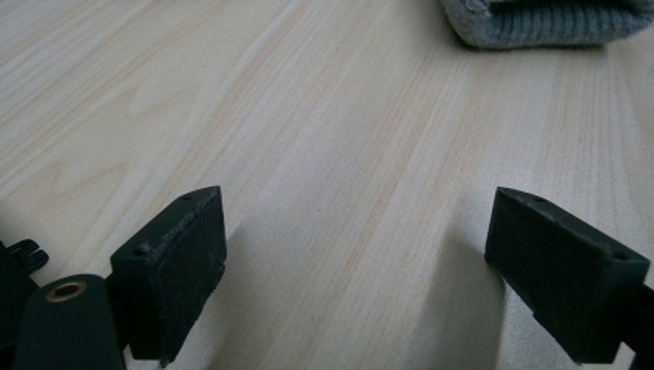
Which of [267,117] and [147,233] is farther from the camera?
[267,117]

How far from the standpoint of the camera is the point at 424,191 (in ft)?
0.375

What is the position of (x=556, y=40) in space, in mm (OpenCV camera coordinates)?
(98, -62, 142)

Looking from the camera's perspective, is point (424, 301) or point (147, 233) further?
point (424, 301)

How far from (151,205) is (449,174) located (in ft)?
0.335

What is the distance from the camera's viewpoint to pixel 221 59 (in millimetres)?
143

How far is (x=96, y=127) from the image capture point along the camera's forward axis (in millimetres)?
126

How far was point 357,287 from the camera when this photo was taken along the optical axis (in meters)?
0.099

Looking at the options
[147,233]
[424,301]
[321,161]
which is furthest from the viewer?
[321,161]

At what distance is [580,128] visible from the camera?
12.7cm

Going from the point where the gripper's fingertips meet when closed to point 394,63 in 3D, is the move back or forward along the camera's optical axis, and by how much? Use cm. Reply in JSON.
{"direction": "forward", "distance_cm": 2.9}

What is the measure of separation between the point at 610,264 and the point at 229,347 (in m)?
0.089

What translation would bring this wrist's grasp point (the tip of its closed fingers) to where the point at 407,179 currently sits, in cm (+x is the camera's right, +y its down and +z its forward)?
(1.8, -0.9, 0.3)

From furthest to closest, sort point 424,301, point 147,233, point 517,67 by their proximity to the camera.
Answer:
point 517,67 > point 424,301 > point 147,233

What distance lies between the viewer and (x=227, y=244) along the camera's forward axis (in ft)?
0.344

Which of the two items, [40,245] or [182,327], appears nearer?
[182,327]

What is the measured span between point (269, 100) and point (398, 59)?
2.32 inches

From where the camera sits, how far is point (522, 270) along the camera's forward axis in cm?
7.9

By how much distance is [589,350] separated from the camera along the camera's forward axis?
64 millimetres

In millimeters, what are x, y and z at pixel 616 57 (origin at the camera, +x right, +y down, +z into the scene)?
(127, -56, 146)

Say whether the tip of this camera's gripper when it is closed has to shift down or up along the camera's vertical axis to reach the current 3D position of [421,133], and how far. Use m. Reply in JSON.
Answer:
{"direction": "up", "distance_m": 0.027}

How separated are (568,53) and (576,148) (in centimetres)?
5.3

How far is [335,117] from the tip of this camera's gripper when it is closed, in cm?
3.7

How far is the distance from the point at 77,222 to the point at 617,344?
0.144m

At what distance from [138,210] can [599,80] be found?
186 mm

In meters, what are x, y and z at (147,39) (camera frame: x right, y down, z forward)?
(-0.081, -0.065, 0.149)

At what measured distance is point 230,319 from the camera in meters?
0.095
